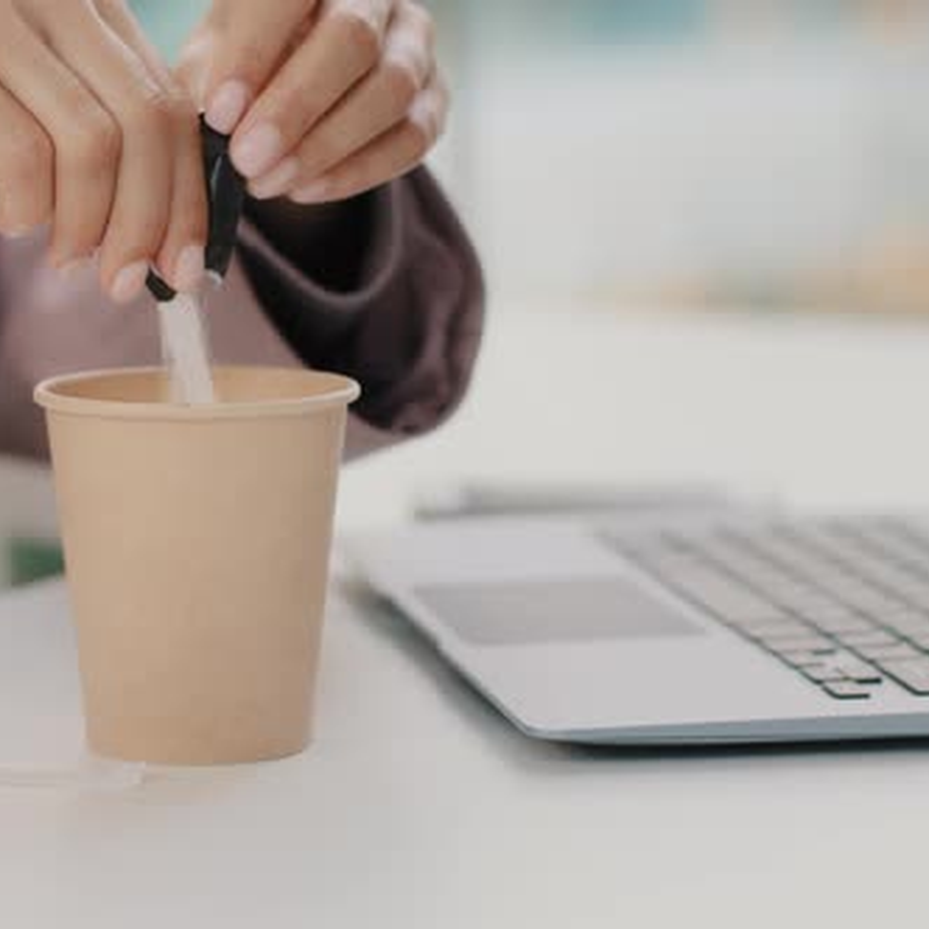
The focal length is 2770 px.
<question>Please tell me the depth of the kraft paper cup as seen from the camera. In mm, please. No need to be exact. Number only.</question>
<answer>659</answer>
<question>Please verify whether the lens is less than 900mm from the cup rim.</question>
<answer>yes</answer>
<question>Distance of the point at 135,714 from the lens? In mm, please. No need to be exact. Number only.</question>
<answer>678</answer>
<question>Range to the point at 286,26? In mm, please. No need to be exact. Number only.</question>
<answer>709</answer>
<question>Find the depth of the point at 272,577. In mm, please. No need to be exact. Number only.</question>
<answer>666</answer>
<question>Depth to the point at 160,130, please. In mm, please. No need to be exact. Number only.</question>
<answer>673</answer>
